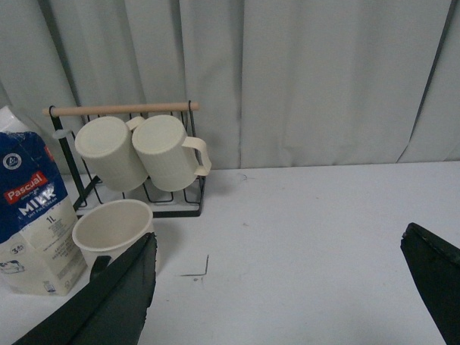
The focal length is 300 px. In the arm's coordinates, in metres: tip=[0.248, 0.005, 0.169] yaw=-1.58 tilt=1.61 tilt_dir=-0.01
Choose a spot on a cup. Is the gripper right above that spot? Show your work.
Cup: at (114, 227)
Going straight down, the gripper lands: below the image
Offset right in the image ~ -0.195 m
Offset up in the image ~ 0.255 m
Image right, in the arm's axes = (cos(yaw), sin(yaw)) = (cos(-1.58), sin(-1.58)) = (-0.009, -1.000)
Image up, in the arm's axes = (-sin(yaw), cos(yaw)) = (1.000, -0.009)
Move = offset right * image right + offset up * image up = -0.195 * (-0.009, -1.000) + 0.255 * (1.000, -0.009) = (0.257, 0.193) m
Goal = tip + move = (0.248, 0.005) + (0.257, 0.193) = (0.505, 0.198) m
Length of the move = sqrt(0.257**2 + 0.193**2) = 0.321 m
Lined up (within 0.02 m)? 0.321 >= 0.02, so no
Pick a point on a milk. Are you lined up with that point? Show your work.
Milk: at (34, 217)
Going straight down, the gripper lands: below the image
Offset right in the image ~ -0.244 m
Offset up in the image ~ 0.188 m
Image right, in the arm's axes = (cos(yaw), sin(yaw)) = (cos(-1.58), sin(-1.58)) = (-0.009, -1.000)
Image up, in the arm's axes = (-sin(yaw), cos(yaw)) = (1.000, -0.009)
Move = offset right * image right + offset up * image up = -0.244 * (-0.009, -1.000) + 0.188 * (1.000, -0.009) = (0.190, 0.242) m
Goal = tip + move = (0.248, 0.005) + (0.190, 0.242) = (0.438, 0.247) m
Length of the move = sqrt(0.190**2 + 0.242**2) = 0.308 m
Lined up (within 0.02 m)? 0.308 >= 0.02, so no
